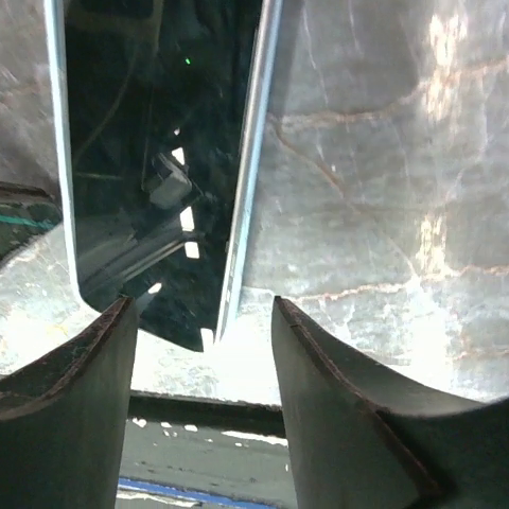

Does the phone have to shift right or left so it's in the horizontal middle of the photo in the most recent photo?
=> right
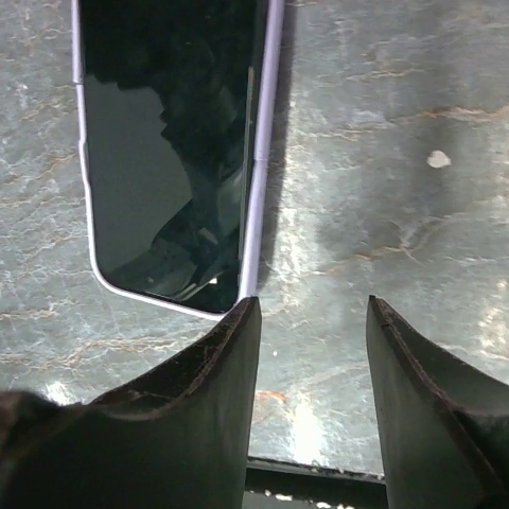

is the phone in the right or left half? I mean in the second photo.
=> left
